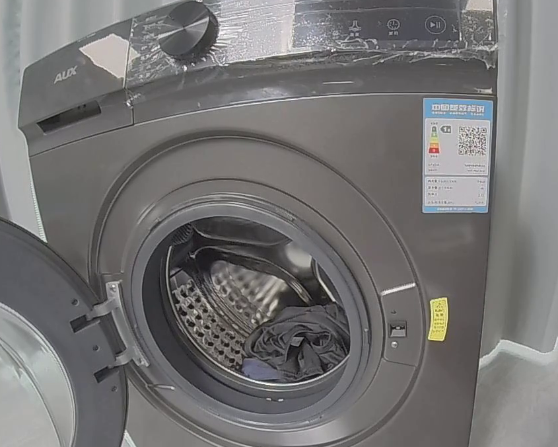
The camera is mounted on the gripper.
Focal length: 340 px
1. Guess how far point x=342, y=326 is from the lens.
57 centimeters.
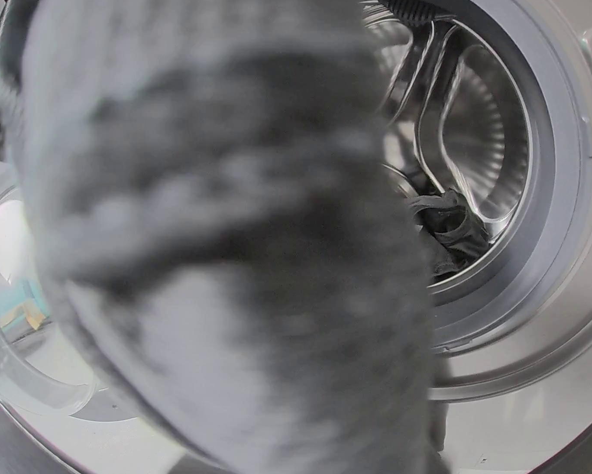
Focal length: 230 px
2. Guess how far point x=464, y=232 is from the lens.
21 centimeters.
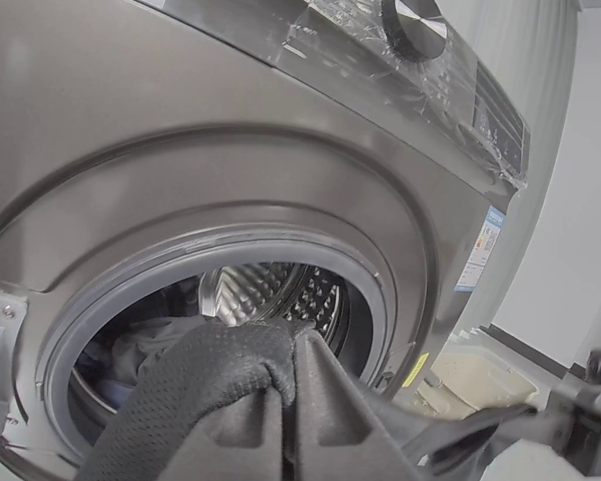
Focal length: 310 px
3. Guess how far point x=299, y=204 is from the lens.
21 centimeters.
